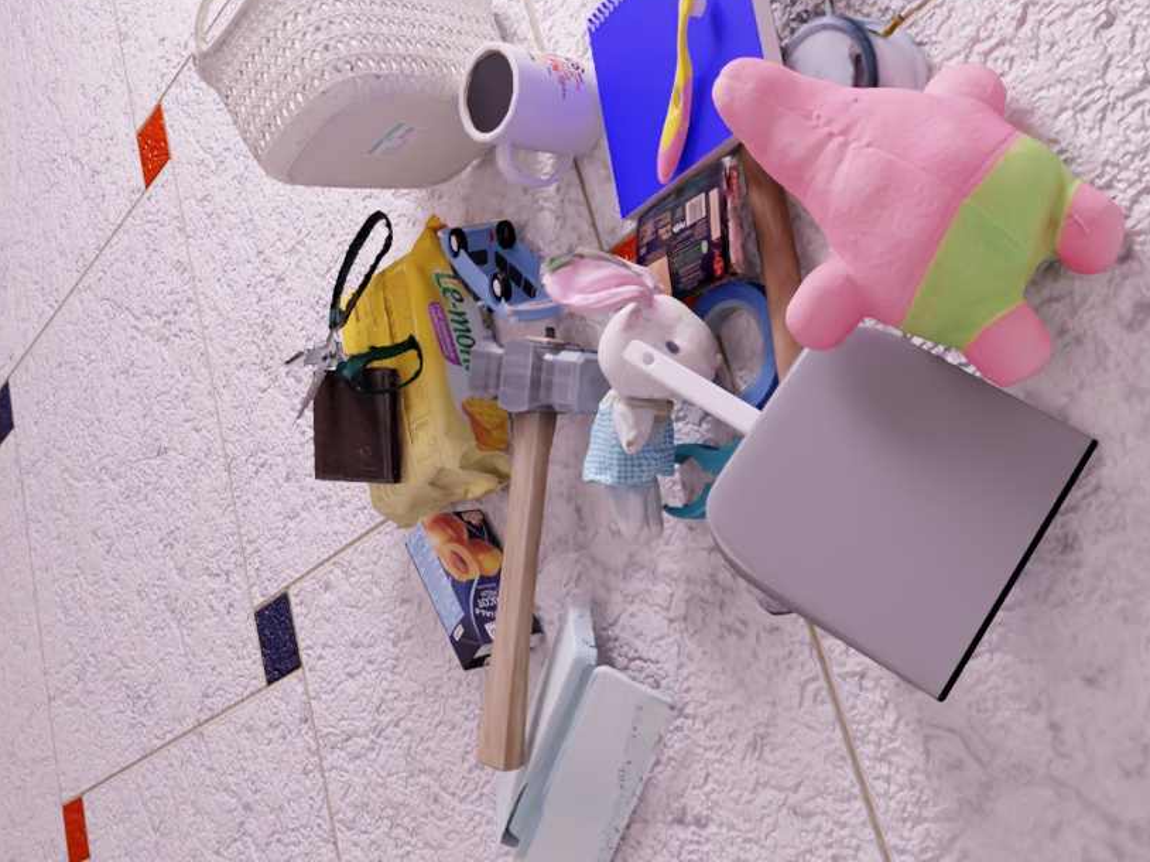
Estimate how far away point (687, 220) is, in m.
0.873
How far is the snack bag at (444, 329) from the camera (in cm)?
112.2
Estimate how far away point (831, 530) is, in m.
0.714
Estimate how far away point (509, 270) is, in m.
1.009
